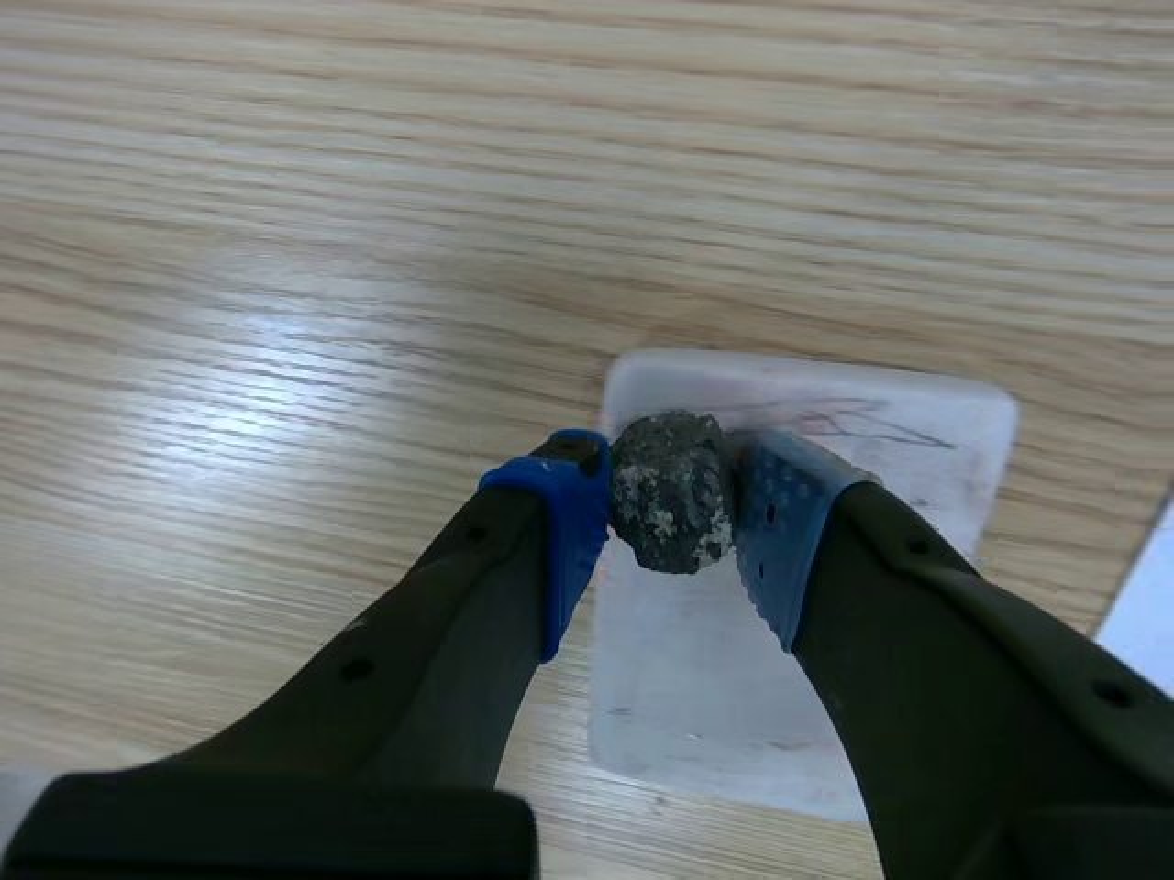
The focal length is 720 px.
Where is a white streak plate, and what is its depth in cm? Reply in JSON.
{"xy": [918, 459], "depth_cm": 11.8}
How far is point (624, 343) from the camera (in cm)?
12.5
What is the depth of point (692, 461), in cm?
12.7
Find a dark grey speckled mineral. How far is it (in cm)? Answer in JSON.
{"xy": [670, 490], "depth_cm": 12.7}
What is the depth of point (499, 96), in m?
0.109
